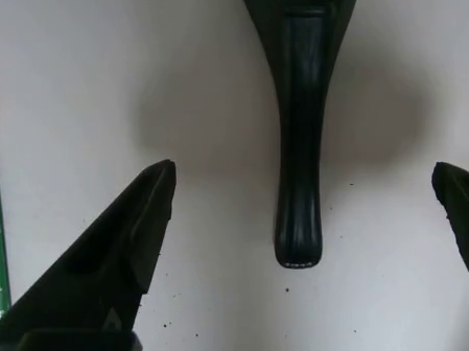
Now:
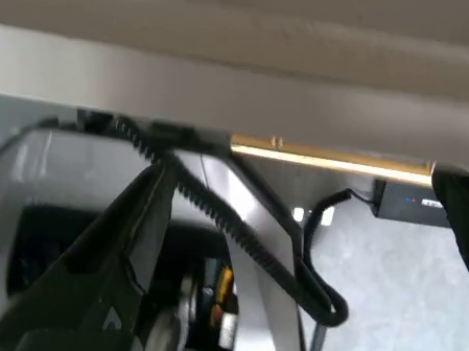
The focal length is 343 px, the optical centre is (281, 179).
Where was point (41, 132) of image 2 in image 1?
out of view
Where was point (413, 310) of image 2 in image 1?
out of view
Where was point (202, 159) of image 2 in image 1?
out of view
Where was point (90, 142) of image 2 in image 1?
out of view
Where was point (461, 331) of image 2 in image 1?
out of view
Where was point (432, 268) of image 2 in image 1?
out of view
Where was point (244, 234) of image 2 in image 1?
out of view
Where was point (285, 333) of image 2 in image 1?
out of view
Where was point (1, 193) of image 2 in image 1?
out of view
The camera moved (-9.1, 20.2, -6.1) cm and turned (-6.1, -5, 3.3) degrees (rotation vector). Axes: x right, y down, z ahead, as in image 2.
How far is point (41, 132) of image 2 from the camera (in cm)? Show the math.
Match in image 1: out of view, so can't triangulate
Depth by eye ≈ 41.1 cm
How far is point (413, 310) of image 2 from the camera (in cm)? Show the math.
Match in image 1: out of view, so can't triangulate
Depth by eye ≈ 75.6 cm
